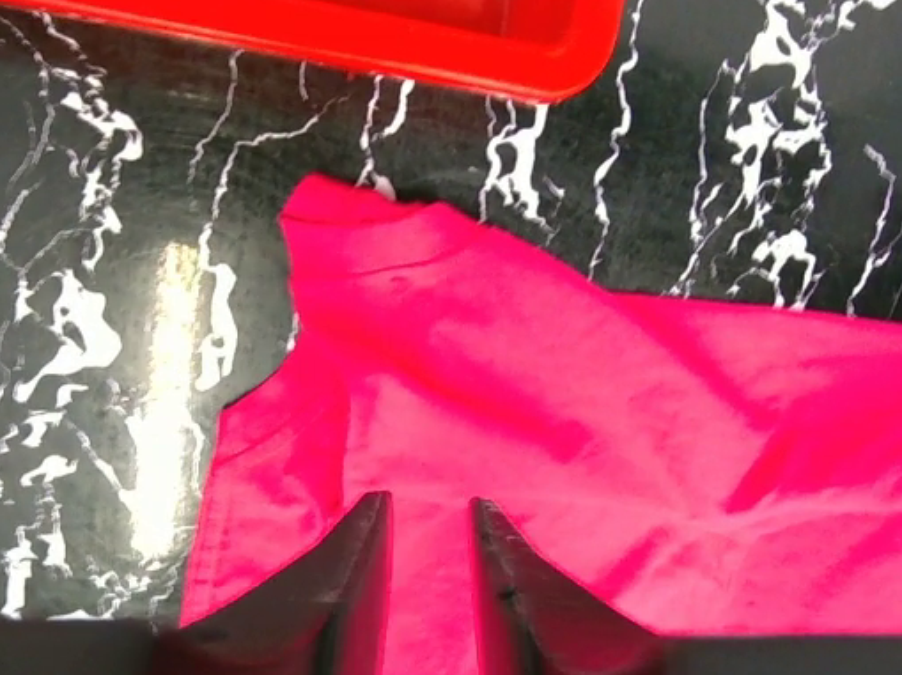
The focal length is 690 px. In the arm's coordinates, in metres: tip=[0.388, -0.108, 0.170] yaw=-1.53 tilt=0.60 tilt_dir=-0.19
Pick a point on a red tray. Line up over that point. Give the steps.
Red tray: at (532, 45)
Where the gripper would land: (380, 374)
Error right in the picture ~ 0.041 m
Error up in the picture ~ 0.110 m
Picture right, in the arm's axes = (cos(yaw), sin(yaw)) = (cos(-1.53), sin(-1.53)) = (0.041, -0.999)
Picture up, in the arm's axes = (-sin(yaw), cos(yaw)) = (0.999, 0.041)
Move = error right * picture right + error up * picture up = 0.041 * (0.041, -0.999) + 0.110 * (0.999, 0.041) = (0.112, -0.036) m
New position = tip + move = (0.388, -0.108) + (0.112, -0.036) = (0.500, -0.144) m
Distance to move = sqrt(0.112**2 + (-0.036)**2) = 0.118 m
Lined up before moving (within 0.02 m)? 0.118 >= 0.02, so no
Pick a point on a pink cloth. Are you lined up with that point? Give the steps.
Pink cloth: at (732, 468)
Where the gripper would land: (380, 374)
Error right in the picture ~ 0.157 m
Error up in the picture ~ -0.044 m
Picture right, in the arm's axes = (cos(yaw), sin(yaw)) = (cos(-1.53), sin(-1.53)) = (0.041, -0.999)
Picture up, in the arm's axes = (-sin(yaw), cos(yaw)) = (0.999, 0.041)
Move = error right * picture right + error up * picture up = 0.157 * (0.041, -0.999) + (-0.044) * (0.999, 0.041) = (-0.038, -0.159) m
New position = tip + move = (0.388, -0.108) + (-0.038, -0.159) = (0.350, -0.267) m
Distance to move = sqrt((-0.038)**2 + (-0.159)**2) = 0.163 m
Lined up (within 0.02 m)? 0.163 >= 0.02, so no
